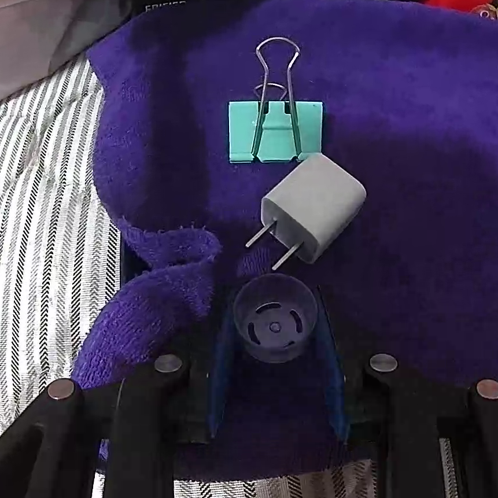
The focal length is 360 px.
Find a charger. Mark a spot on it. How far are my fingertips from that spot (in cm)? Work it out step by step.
Where the fingertips would meet: at (272, 298), depth: about 13.1 cm
Charger: at (319, 196), depth: about 12.2 cm
Forward = object depth - fingertip depth = 12.2 - 13.1 = -0.9 cm
Right of the fingertips: about 1.6 cm
Down from the fingertips: about -3.8 cm
Distance = sqrt(forward^2 + right^2 + down^2) = sqrt((-0.9)^2 + 1.6^2 + (-3.8)^2) = 4.2 cm
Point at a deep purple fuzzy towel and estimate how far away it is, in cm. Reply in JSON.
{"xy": [483, 257], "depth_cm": 14.1}
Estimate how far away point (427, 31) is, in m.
0.20
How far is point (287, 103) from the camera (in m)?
0.15
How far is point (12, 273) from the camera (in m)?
0.13
